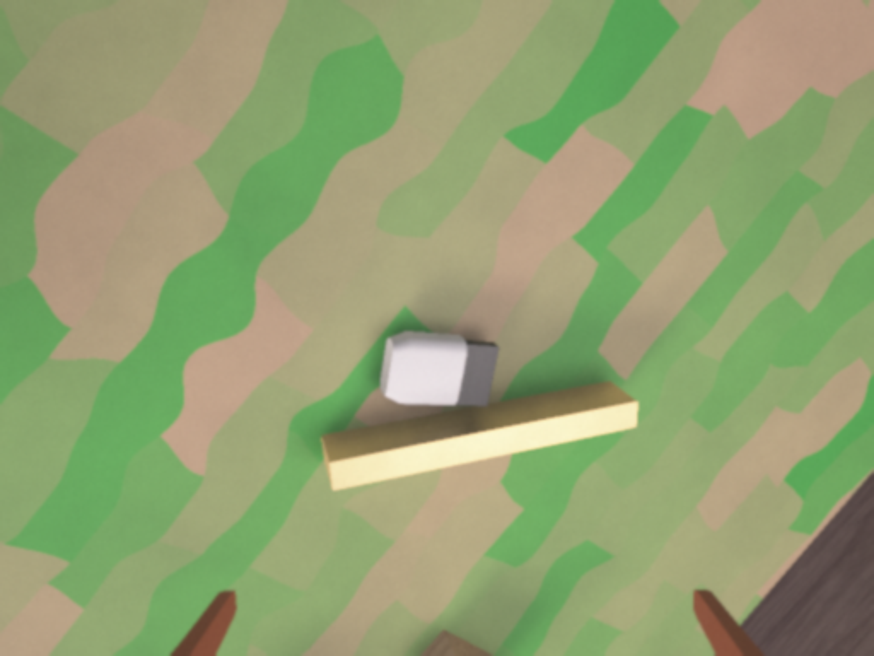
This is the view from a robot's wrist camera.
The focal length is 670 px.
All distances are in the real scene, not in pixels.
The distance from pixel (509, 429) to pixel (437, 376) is 0.034 meters.
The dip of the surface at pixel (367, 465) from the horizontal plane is 1 deg.
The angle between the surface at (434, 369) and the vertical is 90 deg.
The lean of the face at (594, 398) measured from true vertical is 0 deg.
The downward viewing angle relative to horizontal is 64 deg.
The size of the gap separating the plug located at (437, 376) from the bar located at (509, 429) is 0.005 meters.
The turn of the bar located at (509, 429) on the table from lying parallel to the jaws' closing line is 1 deg.
